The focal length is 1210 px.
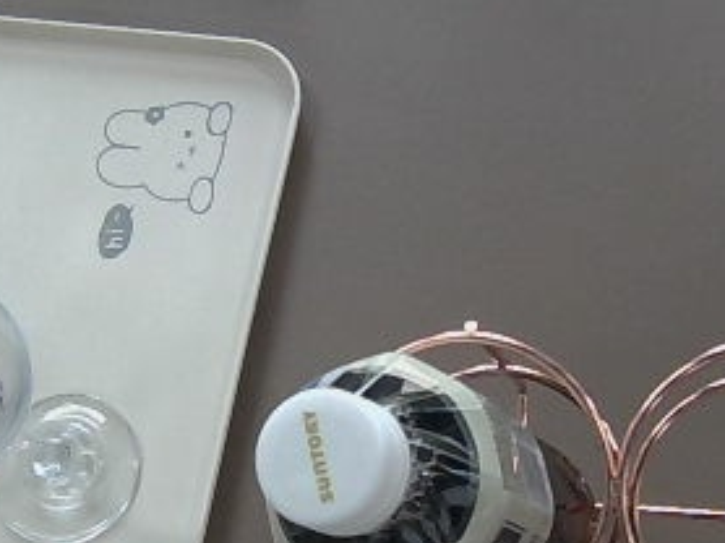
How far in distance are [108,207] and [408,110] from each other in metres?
0.15

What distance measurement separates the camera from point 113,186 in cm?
59.7

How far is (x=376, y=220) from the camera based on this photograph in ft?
1.88

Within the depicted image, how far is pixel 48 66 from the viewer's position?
0.63 m

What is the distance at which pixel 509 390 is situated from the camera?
0.53 meters

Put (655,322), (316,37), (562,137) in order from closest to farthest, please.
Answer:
(655,322)
(562,137)
(316,37)

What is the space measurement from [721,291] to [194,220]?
0.25m

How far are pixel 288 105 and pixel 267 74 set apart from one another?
0.02 metres

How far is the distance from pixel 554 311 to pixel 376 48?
0.533ft

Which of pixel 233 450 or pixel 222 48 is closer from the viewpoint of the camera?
pixel 233 450

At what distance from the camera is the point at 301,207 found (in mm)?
580

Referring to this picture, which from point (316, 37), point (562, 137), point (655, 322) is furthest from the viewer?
point (316, 37)

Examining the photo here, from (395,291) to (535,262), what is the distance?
0.07 metres

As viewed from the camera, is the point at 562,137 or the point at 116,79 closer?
the point at 562,137

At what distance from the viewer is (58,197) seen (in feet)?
1.97

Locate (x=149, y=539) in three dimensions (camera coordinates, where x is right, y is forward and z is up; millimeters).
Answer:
(-94, 530, -118)

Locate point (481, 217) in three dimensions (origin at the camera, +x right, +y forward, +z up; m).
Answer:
(0.055, 0.566, 0.025)

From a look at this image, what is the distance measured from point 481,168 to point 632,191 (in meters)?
0.07

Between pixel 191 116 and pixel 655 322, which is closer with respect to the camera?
pixel 655 322

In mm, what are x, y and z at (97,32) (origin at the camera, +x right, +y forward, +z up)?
(-134, 629, 121)

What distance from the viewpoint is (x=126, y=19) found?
0.63 metres

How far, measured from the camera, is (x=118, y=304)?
1.883 feet

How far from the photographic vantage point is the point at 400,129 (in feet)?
1.93
